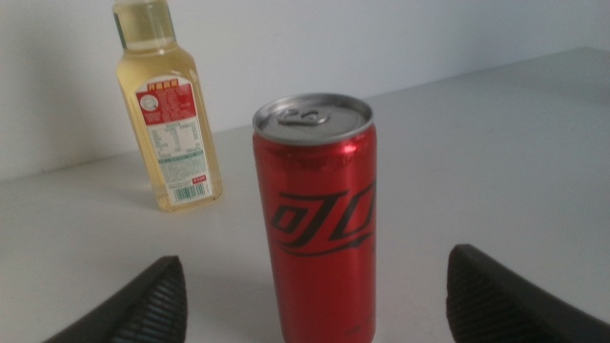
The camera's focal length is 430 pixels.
how far is the bottle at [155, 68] off the gripper line vertically in the hand cam
Answer:
2.4 cm up
how far is the red can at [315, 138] off the gripper line vertically in the hand cam
Answer:
1.9 cm up
15 cm forward along the gripper axis — would that still leave it short of the red can?
Answer:
nope
Tell me the distance from the viewpoint to the bottle.
Answer:
32.0 cm
Test item: indicate whether the bottle is located left or right of the gripper.
Answer:
left
